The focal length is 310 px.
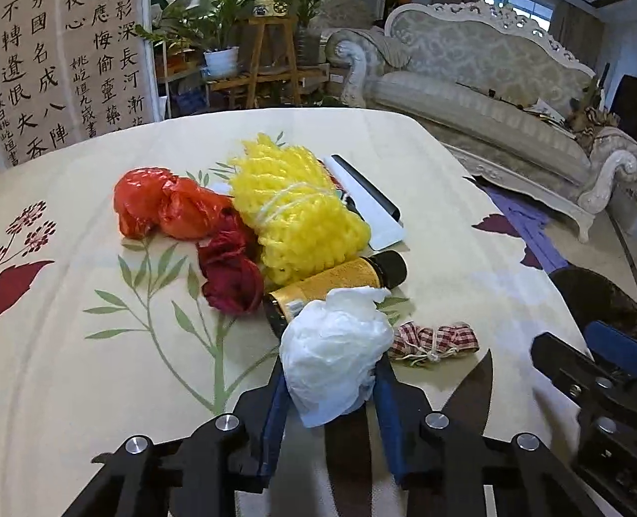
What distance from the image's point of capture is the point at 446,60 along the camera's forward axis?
1.629 metres

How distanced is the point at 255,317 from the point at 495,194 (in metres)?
1.671

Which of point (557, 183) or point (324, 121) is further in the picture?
point (557, 183)

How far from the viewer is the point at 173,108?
48.81 inches

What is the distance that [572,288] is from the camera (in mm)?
294

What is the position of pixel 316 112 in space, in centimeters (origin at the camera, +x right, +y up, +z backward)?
(-0.3, 18.6, -36.2)

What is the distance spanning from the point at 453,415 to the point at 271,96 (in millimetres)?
1523

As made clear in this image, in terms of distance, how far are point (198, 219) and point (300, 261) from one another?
0.245ft

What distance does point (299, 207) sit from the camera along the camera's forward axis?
127 mm

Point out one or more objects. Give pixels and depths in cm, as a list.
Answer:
- crumpled white plastic bag (334,352): 9.3 cm
- desk (75,377): 10.9 cm

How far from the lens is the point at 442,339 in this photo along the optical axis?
0.124 metres

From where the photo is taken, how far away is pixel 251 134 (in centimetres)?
30.5

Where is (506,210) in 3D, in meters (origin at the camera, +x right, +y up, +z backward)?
(0.947, 0.264, -1.350)

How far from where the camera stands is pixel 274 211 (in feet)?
0.434

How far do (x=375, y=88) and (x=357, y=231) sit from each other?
5.365ft

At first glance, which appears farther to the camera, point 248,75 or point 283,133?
point 248,75

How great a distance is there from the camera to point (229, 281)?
12.7 centimetres

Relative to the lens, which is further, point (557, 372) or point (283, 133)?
point (283, 133)
